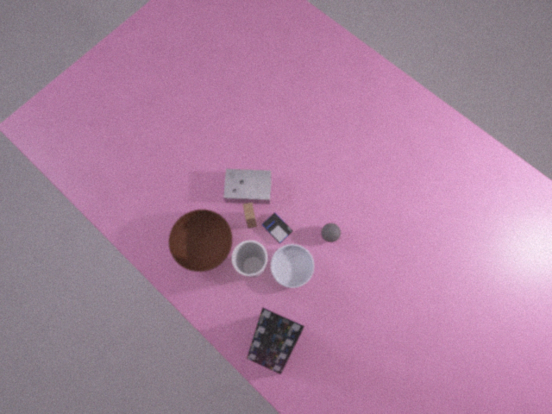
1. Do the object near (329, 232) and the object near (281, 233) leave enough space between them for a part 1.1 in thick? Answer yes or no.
yes
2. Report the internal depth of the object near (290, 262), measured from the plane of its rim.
0.9 in
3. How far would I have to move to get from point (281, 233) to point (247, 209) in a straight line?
4.0 in
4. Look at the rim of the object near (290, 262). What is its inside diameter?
3.4 in
